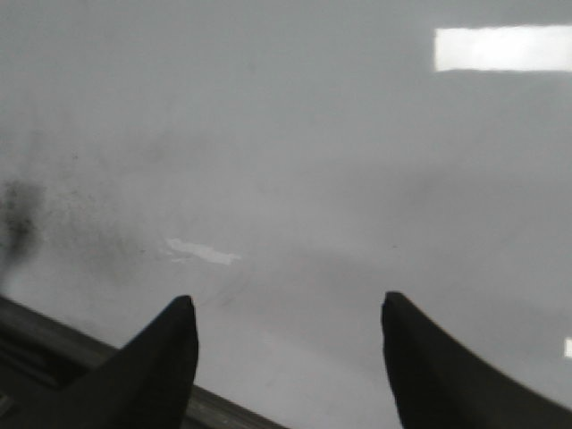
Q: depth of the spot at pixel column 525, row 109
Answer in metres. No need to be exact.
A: Maybe 0.22 metres.
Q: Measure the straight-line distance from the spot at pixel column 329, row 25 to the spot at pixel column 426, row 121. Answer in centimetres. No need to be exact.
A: I'd say 9 centimetres.
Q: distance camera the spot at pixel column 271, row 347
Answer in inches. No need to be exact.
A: Roughly 10 inches.
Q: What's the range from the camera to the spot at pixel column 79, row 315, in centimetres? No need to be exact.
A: I'd say 32 centimetres.
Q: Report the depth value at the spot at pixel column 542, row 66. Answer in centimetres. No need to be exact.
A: That's 22 centimetres.
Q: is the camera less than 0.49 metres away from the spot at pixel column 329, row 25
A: Yes
